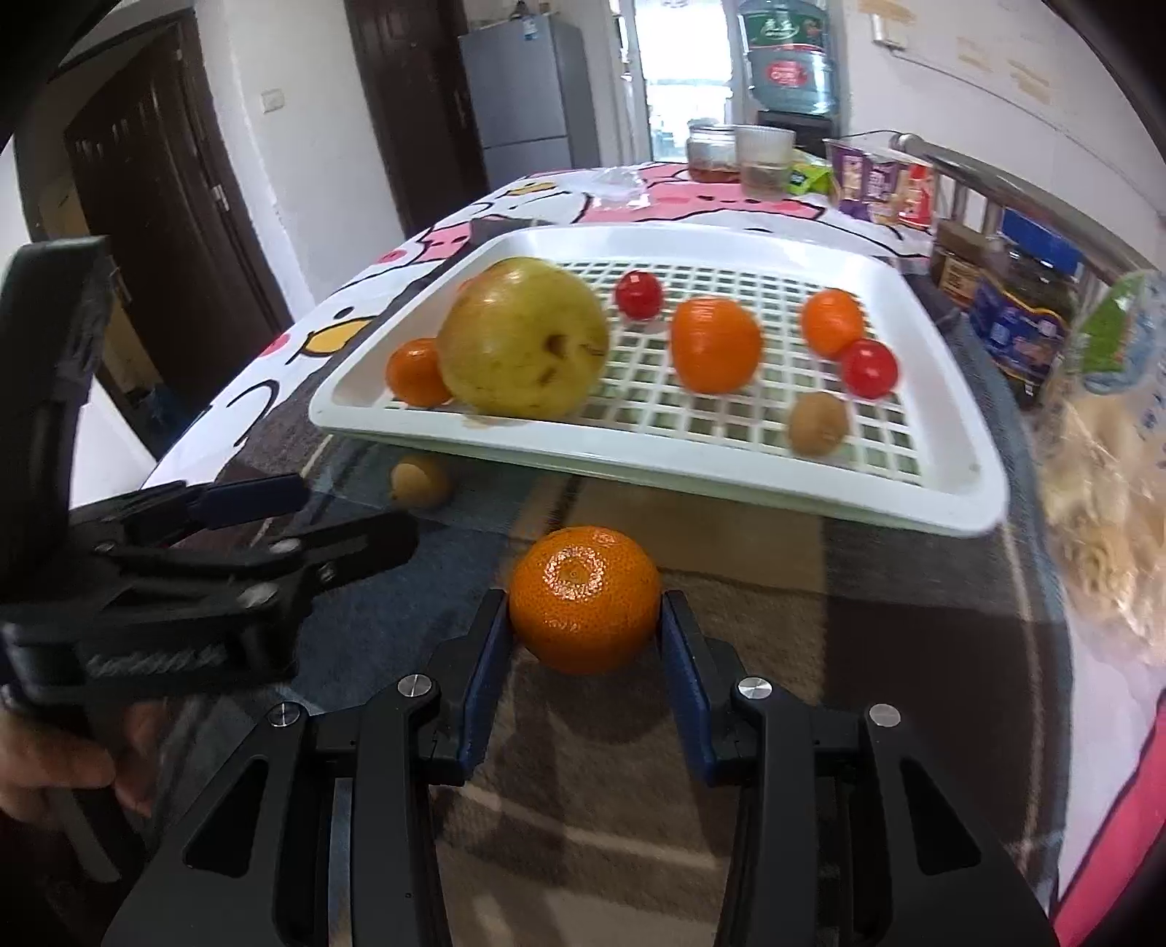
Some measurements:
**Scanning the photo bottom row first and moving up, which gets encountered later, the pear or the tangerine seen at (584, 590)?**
the pear

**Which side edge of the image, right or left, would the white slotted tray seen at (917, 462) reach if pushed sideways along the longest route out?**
left

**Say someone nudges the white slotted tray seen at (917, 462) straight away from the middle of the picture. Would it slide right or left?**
right

